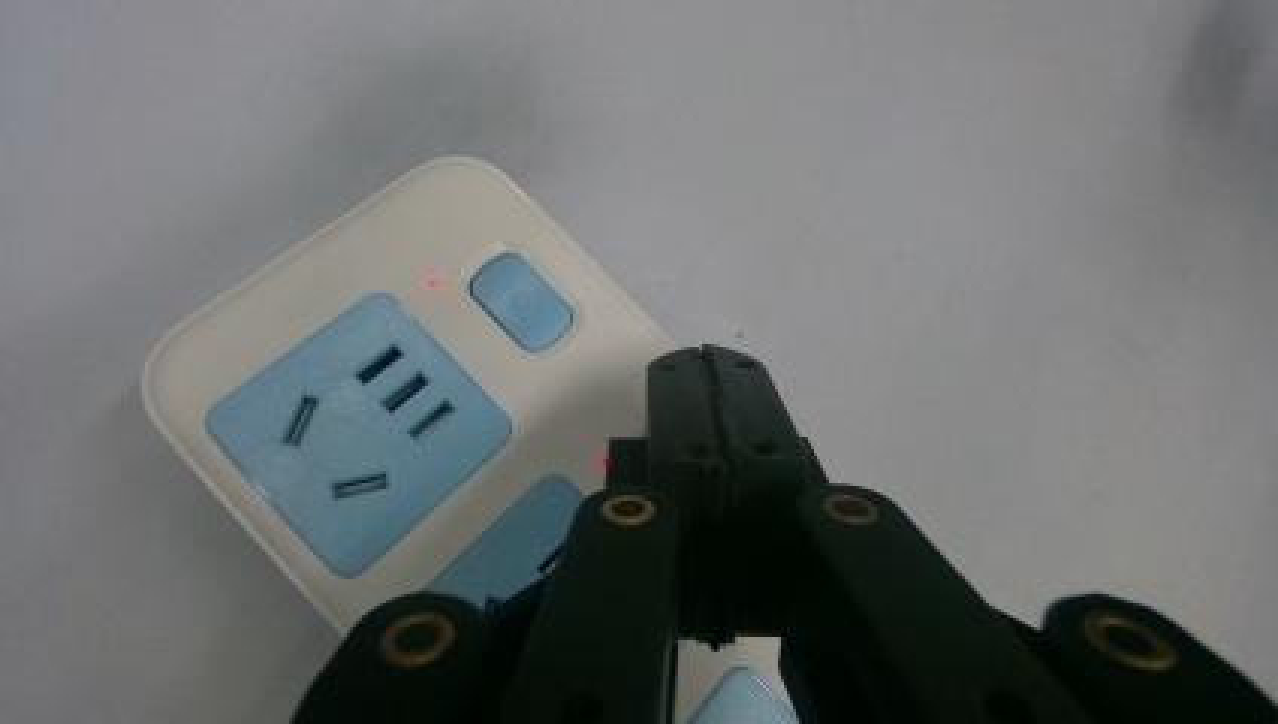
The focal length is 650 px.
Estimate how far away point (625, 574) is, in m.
0.062
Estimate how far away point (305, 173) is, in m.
0.144
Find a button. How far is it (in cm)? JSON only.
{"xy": [519, 300], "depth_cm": 11.5}
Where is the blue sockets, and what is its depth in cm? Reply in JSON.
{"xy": [360, 408], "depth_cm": 10.3}
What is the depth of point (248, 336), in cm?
10.2
